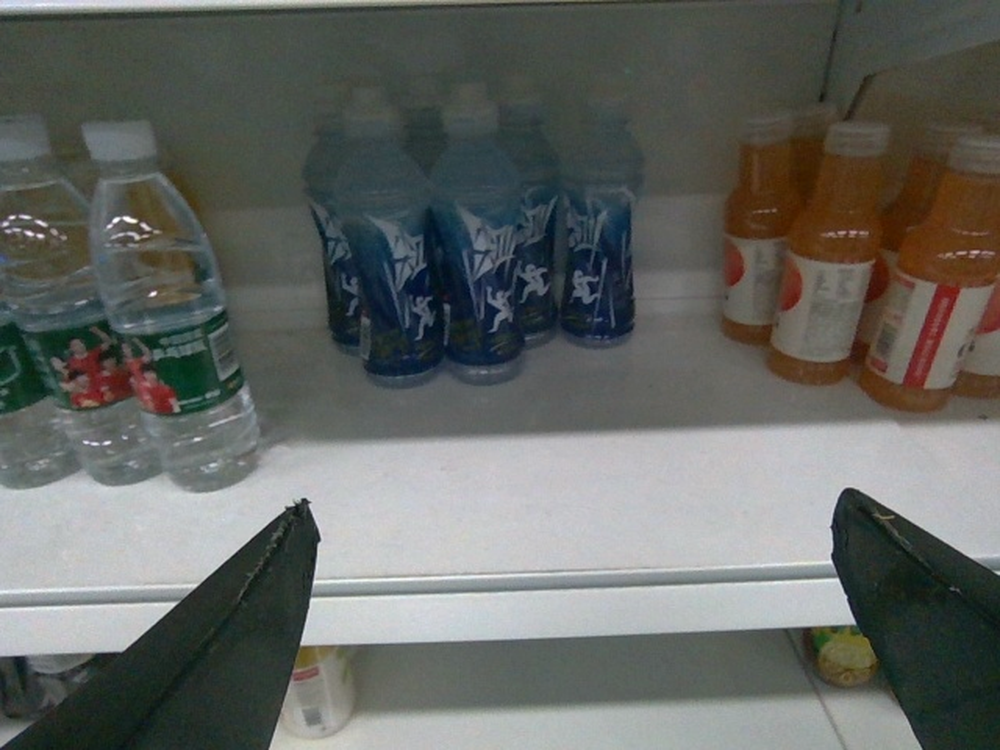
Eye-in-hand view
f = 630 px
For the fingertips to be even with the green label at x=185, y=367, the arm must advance 9.6 in.
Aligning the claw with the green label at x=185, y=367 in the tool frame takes 7.8 in left and 4.1 in down.
